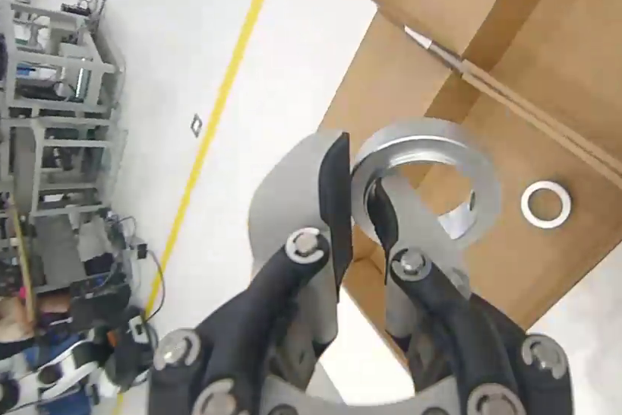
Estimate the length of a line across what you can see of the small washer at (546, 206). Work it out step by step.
True size ≈ 5.1 cm
Edges: (546, 180), (546, 229)
Apparent size = 229 - 180 = 49 px
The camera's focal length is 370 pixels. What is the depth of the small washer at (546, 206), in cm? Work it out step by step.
Depth = focal length · true size / apparent size = 370 · 5.1 / 49 = 38.5 cm
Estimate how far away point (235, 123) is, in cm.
198.9
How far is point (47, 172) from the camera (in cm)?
320.3
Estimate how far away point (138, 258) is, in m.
2.847
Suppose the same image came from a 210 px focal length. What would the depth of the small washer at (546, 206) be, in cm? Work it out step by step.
Depth = focal length · true size / apparent size = 210 · 5.1 / 49 = 21.9 cm
